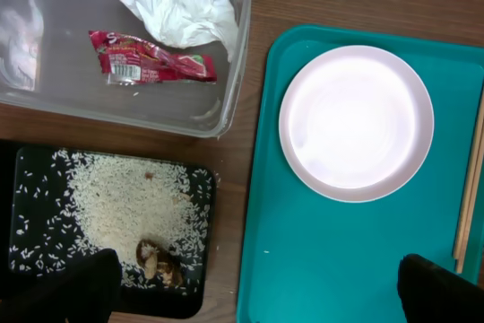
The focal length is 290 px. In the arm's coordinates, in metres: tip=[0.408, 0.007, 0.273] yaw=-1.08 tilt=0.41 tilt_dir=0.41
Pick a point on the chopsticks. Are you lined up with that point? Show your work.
Chopsticks: pixel (472, 170)
Going straight down, the gripper lands at: (251, 179)
Error right in the picture ≈ 0.285 m
Error up in the picture ≈ 0.013 m
Picture right, in the arm's axes = (cos(yaw), sin(yaw)) = (cos(-1.08), sin(-1.08)) = (0.471, -0.882)
Picture up, in the arm's axes = (-sin(yaw), cos(yaw)) = (0.882, 0.471)
Move = error right * picture right + error up * picture up = 0.285 * (0.471, -0.882) + 0.013 * (0.882, 0.471) = (0.146, -0.245) m
Target = tip + move = (0.408, 0.007) + (0.146, -0.245) = (0.554, -0.238) m
Distance to move = sqrt(0.146^2 + (-0.245)^2) = 0.285 m
Lined up (within 0.02 m)? 0.285 >= 0.02, so no
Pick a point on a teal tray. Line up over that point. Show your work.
Teal tray: pixel (332, 251)
Going straight down, the gripper lands at: (251, 179)
Error right in the picture ≈ 0.107 m
Error up in the picture ≈ -0.096 m
Picture right, in the arm's axes = (cos(yaw), sin(yaw)) = (cos(-1.08), sin(-1.08)) = (0.471, -0.882)
Picture up, in the arm's axes = (-sin(yaw), cos(yaw)) = (0.882, 0.471)
Move = error right * picture right + error up * picture up = 0.107 * (0.471, -0.882) + (-0.096) * (0.882, 0.471) = (-0.034, -0.140) m
Target = tip + move = (0.408, 0.007) + (-0.034, -0.140) = (0.374, -0.133) m
Distance to move = sqrt((-0.034)^2 + (-0.140)^2) = 0.144 m
Lined up to begin with (within 0.02 m)? 0.144 >= 0.02, so no
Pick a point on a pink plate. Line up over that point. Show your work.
Pink plate: pixel (358, 121)
Going straight down, the gripper lands at: (251, 179)
Error right in the picture ≈ 0.134 m
Error up in the picture ≈ 0.074 m
Picture right, in the arm's axes = (cos(yaw), sin(yaw)) = (cos(-1.08), sin(-1.08)) = (0.471, -0.882)
Picture up, in the arm's axes = (-sin(yaw), cos(yaw)) = (0.882, 0.471)
Move = error right * picture right + error up * picture up = 0.134 * (0.471, -0.882) + 0.074 * (0.882, 0.471) = (0.128, -0.083) m
Target = tip + move = (0.408, 0.007) + (0.128, -0.083) = (0.536, -0.076) m
Distance to move = sqrt(0.128^2 + (-0.083)^2) = 0.153 m
Lined up to begin with (within 0.02 m)? 0.153 >= 0.02, so no
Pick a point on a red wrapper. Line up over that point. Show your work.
Red wrapper: pixel (152, 58)
Going straight down, the gripper lands at: (251, 179)
Error right in the picture ≈ -0.113 m
Error up in the picture ≈ 0.137 m
Picture right, in the arm's axes = (cos(yaw), sin(yaw)) = (cos(-1.08), sin(-1.08)) = (0.471, -0.882)
Picture up, in the arm's axes = (-sin(yaw), cos(yaw)) = (0.882, 0.471)
Move = error right * picture right + error up * picture up = -0.113 * (0.471, -0.882) + 0.137 * (0.882, 0.471) = (0.068, 0.164) m
Target = tip + move = (0.408, 0.007) + (0.068, 0.164) = (0.476, 0.171) m
Distance to move = sqrt(0.068^2 + 0.164^2) = 0.178 m
Lined up to begin with (within 0.02 m)? 0.178 >= 0.02, so no
